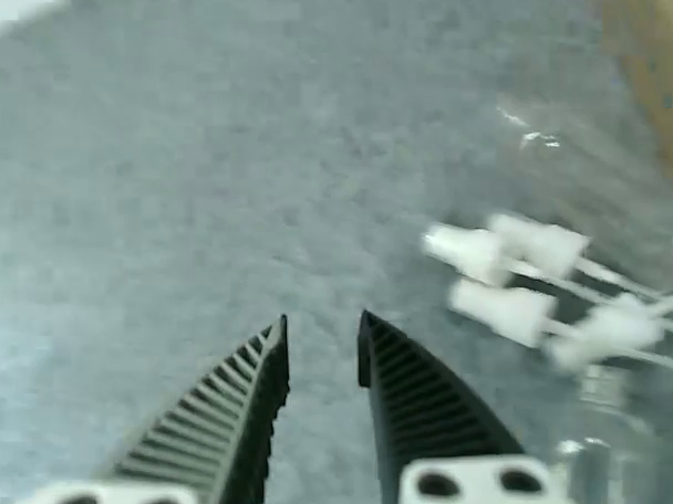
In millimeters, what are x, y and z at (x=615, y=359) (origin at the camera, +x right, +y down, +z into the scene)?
(113, 44, 204)

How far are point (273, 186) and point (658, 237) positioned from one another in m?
0.18

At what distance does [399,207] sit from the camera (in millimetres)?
243

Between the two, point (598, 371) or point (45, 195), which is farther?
point (45, 195)

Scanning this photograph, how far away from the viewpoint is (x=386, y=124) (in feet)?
0.84

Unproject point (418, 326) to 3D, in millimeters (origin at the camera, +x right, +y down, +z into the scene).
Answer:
(38, 34, 227)

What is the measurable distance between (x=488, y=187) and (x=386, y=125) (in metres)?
0.06

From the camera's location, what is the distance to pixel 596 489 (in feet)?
0.64

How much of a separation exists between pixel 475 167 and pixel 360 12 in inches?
4.53

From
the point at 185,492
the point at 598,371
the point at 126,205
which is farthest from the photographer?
the point at 126,205

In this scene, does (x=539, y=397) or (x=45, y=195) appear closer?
(x=539, y=397)

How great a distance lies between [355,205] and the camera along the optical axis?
0.25 metres

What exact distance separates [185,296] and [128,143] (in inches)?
4.13

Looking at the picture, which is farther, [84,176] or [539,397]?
[84,176]

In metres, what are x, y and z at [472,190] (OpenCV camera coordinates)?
(0.064, -0.029, 0.235)

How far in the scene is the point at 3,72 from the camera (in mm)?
345

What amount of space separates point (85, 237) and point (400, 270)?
184mm

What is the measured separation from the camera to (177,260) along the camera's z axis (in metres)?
0.27

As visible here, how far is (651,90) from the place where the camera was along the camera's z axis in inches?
8.68

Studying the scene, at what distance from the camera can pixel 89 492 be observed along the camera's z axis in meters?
0.07

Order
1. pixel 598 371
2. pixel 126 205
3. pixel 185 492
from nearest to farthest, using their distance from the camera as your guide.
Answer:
pixel 185 492 → pixel 598 371 → pixel 126 205

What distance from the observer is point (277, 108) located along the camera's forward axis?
0.28 metres

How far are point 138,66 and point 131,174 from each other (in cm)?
7.3
